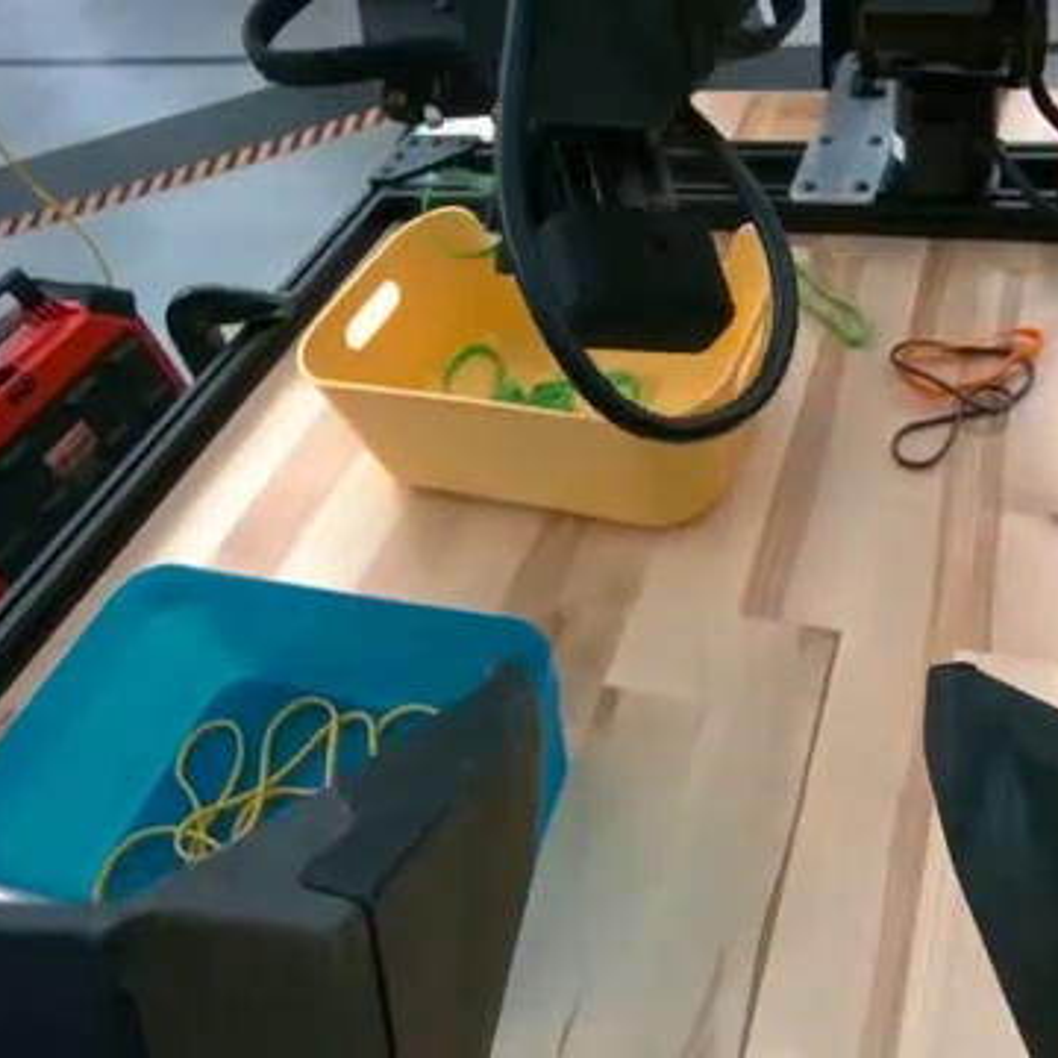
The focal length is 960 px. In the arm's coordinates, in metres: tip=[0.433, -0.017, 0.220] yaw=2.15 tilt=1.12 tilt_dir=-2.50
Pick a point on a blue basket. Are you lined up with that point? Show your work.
Blue basket: pixel (210, 645)
Going straight down, the gripper lands: below the picture
Gap right in the picture ≈ -0.221 m
Gap up in the picture ≈ 0.177 m
Picture right, in the arm's axes = (cos(yaw), sin(yaw)) = (cos(2.15), sin(2.15)) = (-0.547, 0.837)
Picture up, in the arm's axes = (-sin(yaw), cos(yaw)) = (-0.837, -0.547)
Move = gap right × picture right + gap up × picture up = -0.221 × (-0.547, 0.837) + 0.177 × (-0.837, -0.547) = (-0.027, -0.282) m
New position = tip + move = (0.433, -0.017) + (-0.027, -0.282) = (0.406, -0.299) m
Length of the move = √((-0.027)² + (-0.282)²) = 0.283 m
Lined up (within 0.02 m)? 0.283 ≥ 0.02, so no
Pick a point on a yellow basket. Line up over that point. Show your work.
Yellow basket: pixel (424, 304)
Going straight down, the gripper lands: below the picture
Gap right in the picture ≈ -0.155 m
Gap up in the picture ≈ 0.375 m
Picture right, in the arm's axes = (cos(yaw), sin(yaw)) = (cos(2.15), sin(2.15)) = (-0.547, 0.837)
Picture up, in the arm's axes = (-sin(yaw), cos(yaw)) = (-0.837, -0.547)
Move = gap right × picture right + gap up × picture up = -0.155 × (-0.547, 0.837) + 0.375 × (-0.837, -0.547) = (-0.229, -0.335) m
New position = tip + move = (0.433, -0.017) + (-0.229, -0.335) = (0.204, -0.352) m
Length of the move = √((-0.229)² + (-0.335)²) = 0.406 m
Lined up already (within 0.02 m)? 0.406 ≥ 0.02, so no
